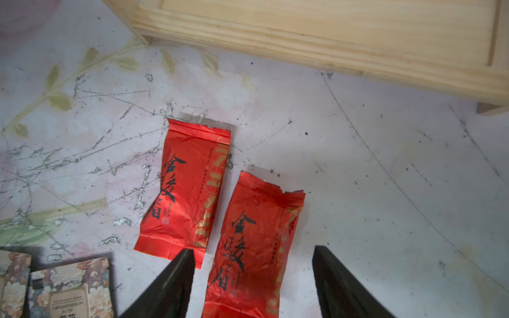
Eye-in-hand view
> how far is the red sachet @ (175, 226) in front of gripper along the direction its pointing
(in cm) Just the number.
3.7
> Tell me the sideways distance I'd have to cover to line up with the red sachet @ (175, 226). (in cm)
left by 6.0
